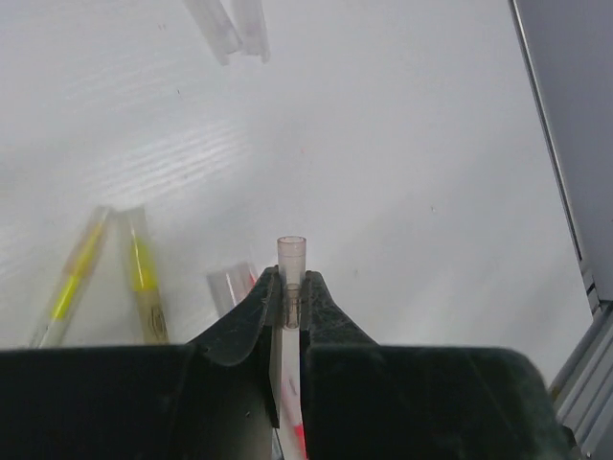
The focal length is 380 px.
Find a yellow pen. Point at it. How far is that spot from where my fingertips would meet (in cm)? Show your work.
Where the fingertips would meet: at (294, 276), depth: about 14.9 cm
Yellow pen: at (81, 261), depth: about 16.9 cm
Forward = object depth - fingertip depth = 16.9 - 14.9 = 2.0 cm
Right of the fingertips: about -9.7 cm
Down from the fingertips: about -0.5 cm
Straight-line distance = sqrt(forward^2 + right^2 + down^2) = sqrt(2.0^2 + (-9.7)^2 + (-0.5)^2) = 9.9 cm
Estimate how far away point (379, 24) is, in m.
0.27
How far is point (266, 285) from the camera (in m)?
0.12
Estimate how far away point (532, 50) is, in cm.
41.3
